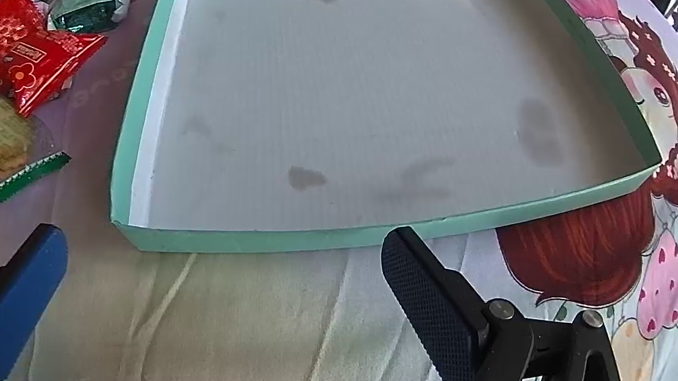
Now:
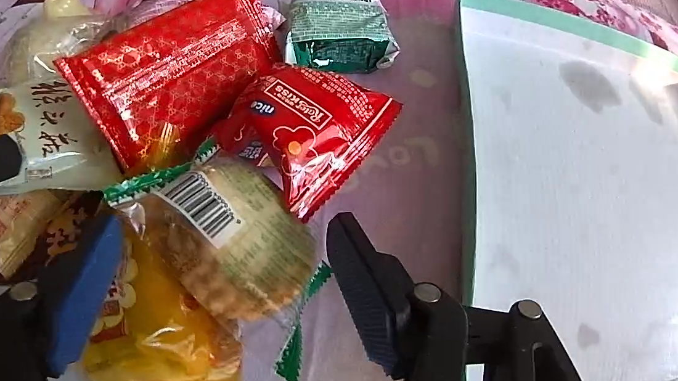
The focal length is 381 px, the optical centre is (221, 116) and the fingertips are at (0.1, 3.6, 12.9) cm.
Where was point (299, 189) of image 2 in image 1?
[23, 99]
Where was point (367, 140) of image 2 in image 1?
[74, 64]
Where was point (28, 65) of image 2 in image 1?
out of view
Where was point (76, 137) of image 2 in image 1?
out of view
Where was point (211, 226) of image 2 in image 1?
out of view
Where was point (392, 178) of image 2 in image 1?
[111, 90]
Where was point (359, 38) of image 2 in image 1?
[92, 4]
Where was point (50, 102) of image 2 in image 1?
out of view
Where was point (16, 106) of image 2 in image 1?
out of view
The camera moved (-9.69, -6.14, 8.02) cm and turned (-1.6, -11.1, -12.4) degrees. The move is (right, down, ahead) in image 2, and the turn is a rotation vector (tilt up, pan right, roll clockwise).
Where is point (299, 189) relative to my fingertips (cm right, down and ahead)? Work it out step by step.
Same point in image 1: (23, 99)
Lens distortion: too large to triangulate
Depth by eye ≈ 13.3 cm
Right of the camera = (x - centre x) * depth / focal length = (299 - 221) * 13.3 / 381 = 2.7 cm
Down from the camera = (y - centre y) * depth / focal length = (189 - 116) * 13.3 / 381 = 2.5 cm
Offset = (right, down, depth) - fingertips = (2.7, 2.5, 13.3) - (0.1, 3.6, 12.9) = (2.6, -1.1, 0.4) cm
Would the fingertips close on that exact spot? maybe
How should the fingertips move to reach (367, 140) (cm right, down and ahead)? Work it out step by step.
Same point in image 1: (74, 64)
Lens distortion: too large to triangulate
Depth by eye ≈ 14.6 cm
Right of the camera ≈ 5.9 cm
Down from the camera ≈ 0.9 cm
Offset = (right, down, depth) - fingertips = (5.9, 0.9, 14.6) - (0.1, 3.6, 12.9) = (5.8, -2.7, 1.7) cm
Would the fingertips close on that exact spot? no
